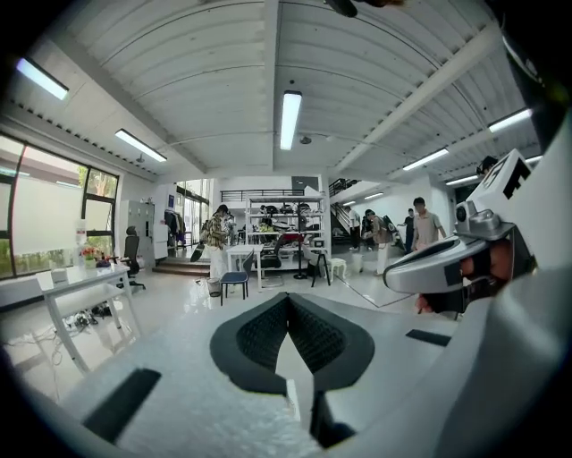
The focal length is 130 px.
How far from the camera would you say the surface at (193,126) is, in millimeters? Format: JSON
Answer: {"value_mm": 1756}
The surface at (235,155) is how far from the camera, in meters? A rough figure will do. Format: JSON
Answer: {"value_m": 2.94}
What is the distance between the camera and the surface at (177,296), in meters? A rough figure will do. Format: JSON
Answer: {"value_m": 1.79}
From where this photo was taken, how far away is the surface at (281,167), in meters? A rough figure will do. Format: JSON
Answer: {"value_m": 3.67}
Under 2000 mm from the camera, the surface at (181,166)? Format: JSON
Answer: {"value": false}
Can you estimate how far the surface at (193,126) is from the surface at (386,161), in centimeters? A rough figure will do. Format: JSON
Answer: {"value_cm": 456}
